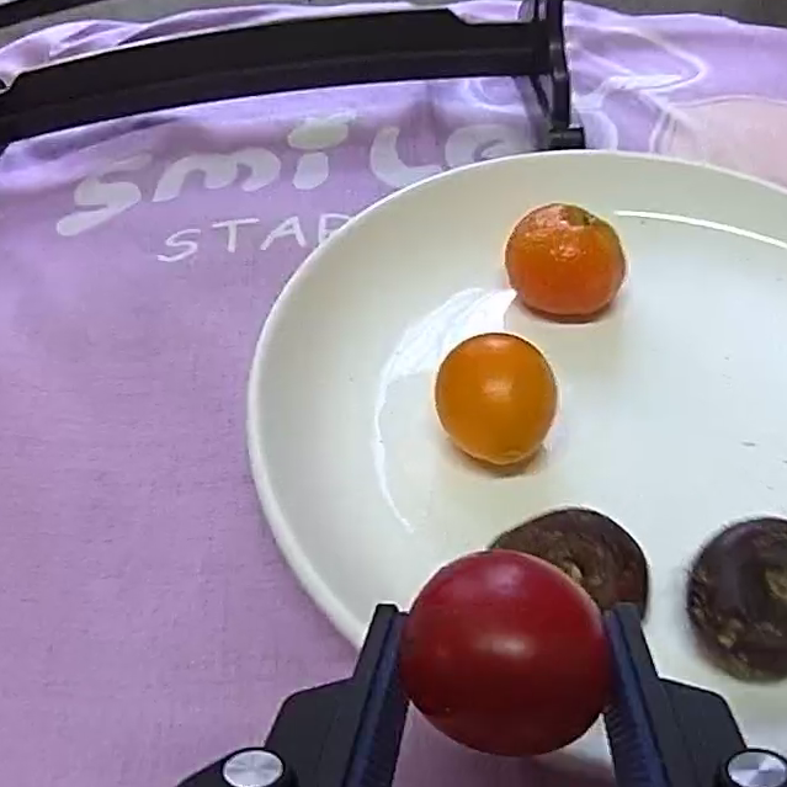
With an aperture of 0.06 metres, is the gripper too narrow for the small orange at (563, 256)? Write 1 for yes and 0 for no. 0
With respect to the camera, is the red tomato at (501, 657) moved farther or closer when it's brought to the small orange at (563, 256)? farther
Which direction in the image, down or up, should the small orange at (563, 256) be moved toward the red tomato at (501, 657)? down
